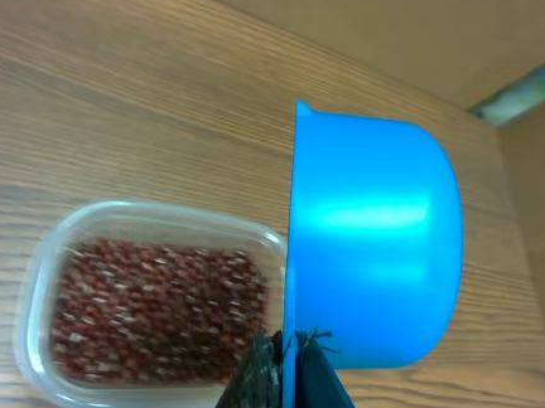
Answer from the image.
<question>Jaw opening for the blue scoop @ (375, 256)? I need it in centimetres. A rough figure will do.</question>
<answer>roughly 4 centimetres</answer>
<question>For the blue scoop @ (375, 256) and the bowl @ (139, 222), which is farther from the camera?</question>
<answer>The farther one is the bowl.</answer>
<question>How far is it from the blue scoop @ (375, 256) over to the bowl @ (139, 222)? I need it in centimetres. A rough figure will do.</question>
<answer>~19 centimetres</answer>
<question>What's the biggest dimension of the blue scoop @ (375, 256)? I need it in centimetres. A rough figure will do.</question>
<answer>Around 7 centimetres, longest side.</answer>
